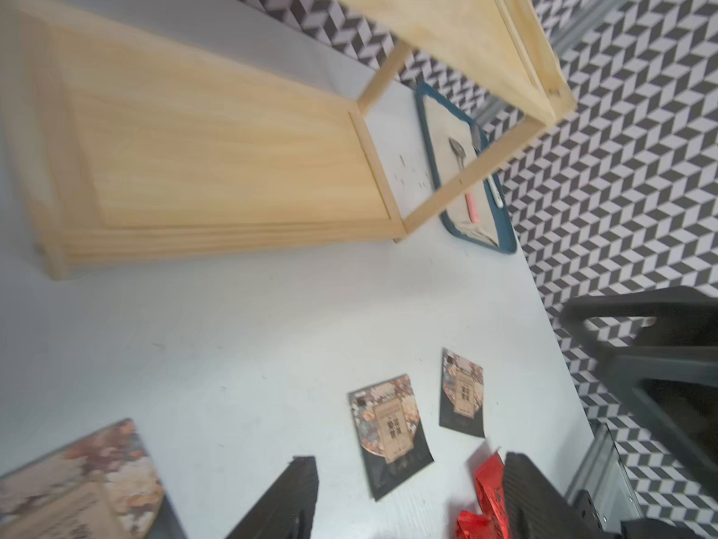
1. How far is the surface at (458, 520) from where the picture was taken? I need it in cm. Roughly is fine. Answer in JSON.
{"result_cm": 29}
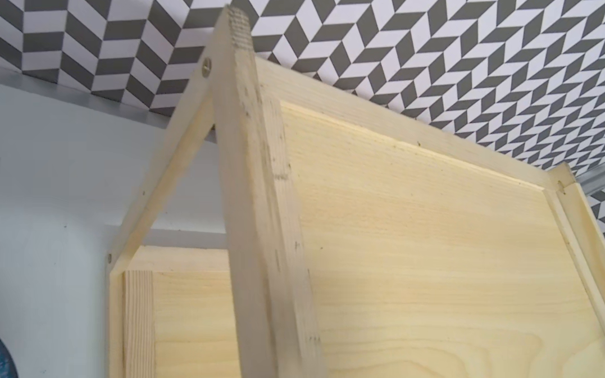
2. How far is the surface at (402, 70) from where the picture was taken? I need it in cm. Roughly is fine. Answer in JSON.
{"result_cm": 41}
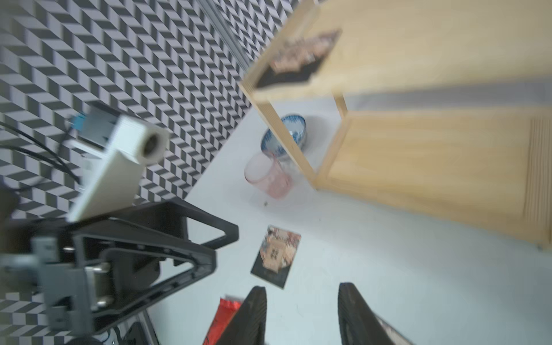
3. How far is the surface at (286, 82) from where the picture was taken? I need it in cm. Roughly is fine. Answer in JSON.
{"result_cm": 19}
